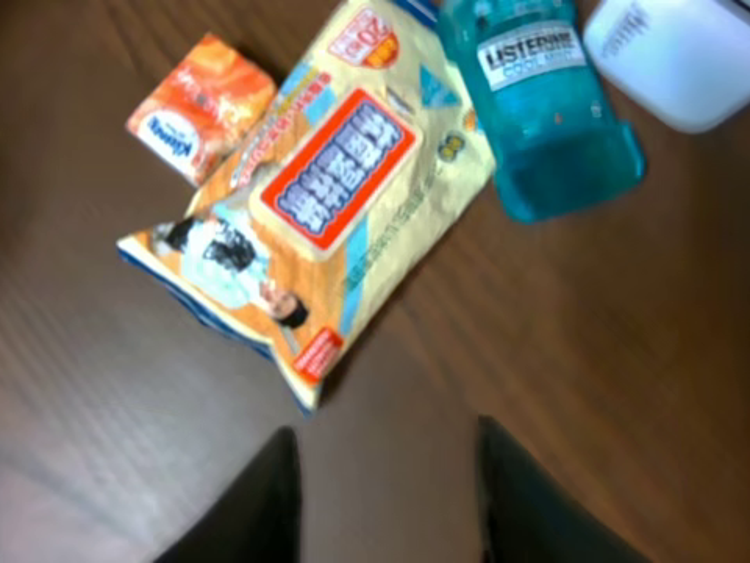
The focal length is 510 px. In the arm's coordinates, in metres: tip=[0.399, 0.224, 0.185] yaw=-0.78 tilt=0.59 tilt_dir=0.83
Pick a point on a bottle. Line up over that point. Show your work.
Bottle: at (571, 161)
Spot straight below the gripper: (383, 398)
Offset right in the image ≈ 0.098 m
Offset up in the image ≈ 0.125 m
Image right, in the arm's axes = (cos(yaw), sin(yaw)) = (cos(-0.78), sin(-0.78)) = (0.711, -0.703)
Image up, in the arm's axes = (-sin(yaw), cos(yaw)) = (0.703, 0.711)
Move = offset right × image right + offset up × image up = 0.098 × (0.711, -0.703) + 0.125 × (0.703, 0.711) = (0.158, 0.020) m
Target = tip + move = (0.399, 0.224) + (0.158, 0.020) = (0.557, 0.244) m
Distance to move = √(0.158² + 0.020²) = 0.159 m
Lined up already (within 0.02 m)? 0.159 ≥ 0.02, so no
